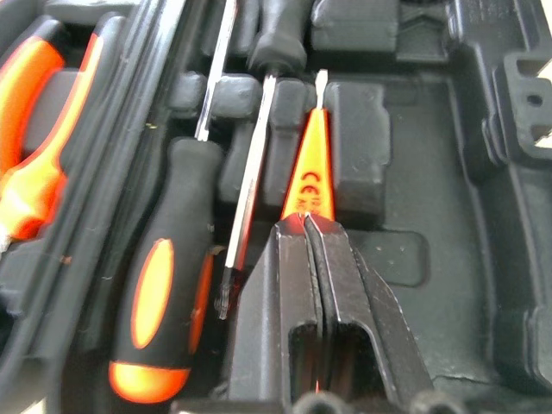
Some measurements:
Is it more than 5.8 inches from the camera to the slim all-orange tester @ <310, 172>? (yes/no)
No
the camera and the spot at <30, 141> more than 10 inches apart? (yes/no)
No
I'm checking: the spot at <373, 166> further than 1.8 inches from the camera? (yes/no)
Yes
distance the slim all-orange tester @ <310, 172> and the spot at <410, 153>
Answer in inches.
~1.9 inches
